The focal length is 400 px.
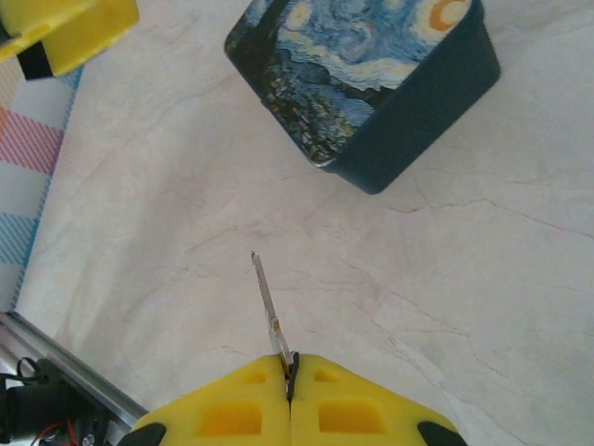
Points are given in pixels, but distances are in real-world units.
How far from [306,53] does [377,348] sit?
21.0cm

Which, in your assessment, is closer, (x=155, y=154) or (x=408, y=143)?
(x=408, y=143)

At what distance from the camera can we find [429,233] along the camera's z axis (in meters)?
0.276

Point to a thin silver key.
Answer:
[268, 305]

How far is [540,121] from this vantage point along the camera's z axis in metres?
0.251

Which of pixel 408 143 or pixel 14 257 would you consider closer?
pixel 408 143

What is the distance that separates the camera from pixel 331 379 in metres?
0.078

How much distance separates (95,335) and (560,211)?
19.92 inches

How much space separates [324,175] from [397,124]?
101 millimetres

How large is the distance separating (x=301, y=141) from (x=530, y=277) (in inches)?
6.30

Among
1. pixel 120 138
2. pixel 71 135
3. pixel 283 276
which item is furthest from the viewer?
pixel 71 135

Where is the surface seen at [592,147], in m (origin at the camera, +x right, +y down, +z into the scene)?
(0.168, -0.043, 0.233)

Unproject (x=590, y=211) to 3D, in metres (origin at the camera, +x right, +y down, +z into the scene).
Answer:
(0.162, -0.006, 0.226)

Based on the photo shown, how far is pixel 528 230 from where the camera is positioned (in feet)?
0.793

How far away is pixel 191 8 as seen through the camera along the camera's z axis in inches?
20.94

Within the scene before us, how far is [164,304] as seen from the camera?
427mm

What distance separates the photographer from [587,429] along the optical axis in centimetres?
20.6

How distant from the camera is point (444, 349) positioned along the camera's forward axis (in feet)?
0.833
